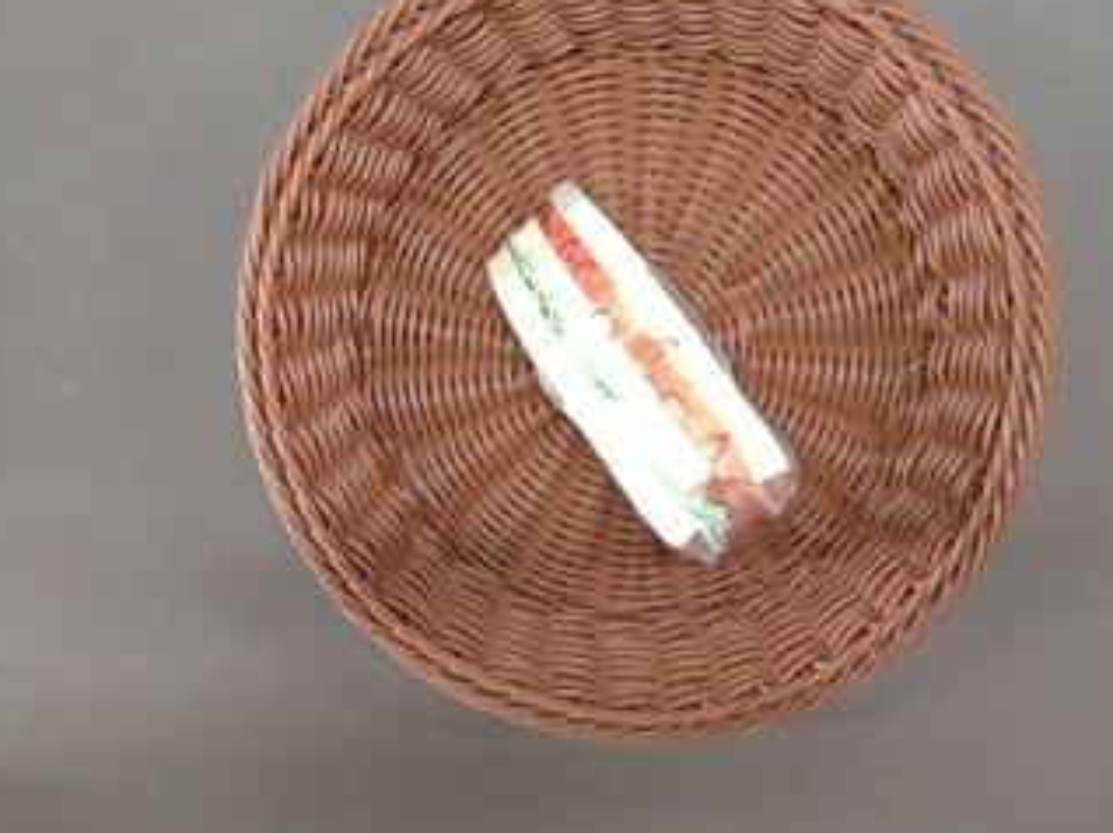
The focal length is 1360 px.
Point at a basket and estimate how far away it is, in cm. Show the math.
Position in the image: (355, 460)
Opposite edges: (236, 325), (1055, 325)
Span in the image = 1055 − 236 = 819 px
Real span ≈ 29.3 cm
Distance = focal length × real span ÷ span in the image = 1360 × 29.3 ÷ 819 = 48.7 cm
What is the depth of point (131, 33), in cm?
51.3
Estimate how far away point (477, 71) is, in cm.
49.4
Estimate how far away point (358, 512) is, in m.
0.527
